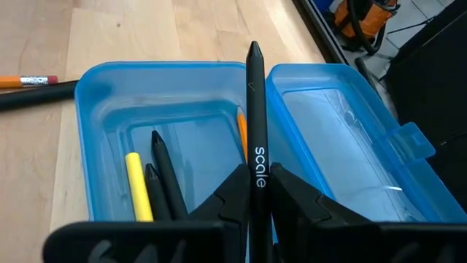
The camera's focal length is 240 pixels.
Would sliding the black pen @ (x=257, y=121) rightward in the image start closing the horizontal gap to the yellow pen @ (x=143, y=212)?
Answer:
No
Which way, left or right in the camera's view, would the yellow pen @ (x=143, y=212) move if kicked on the side turned toward the black pen @ (x=257, y=121)?
Answer:
Left
If the picture were mirrored top-to-bottom, would the yellow pen @ (x=143, y=212) then sit nearer the top edge than the black pen @ (x=257, y=121)?
Answer:
Yes
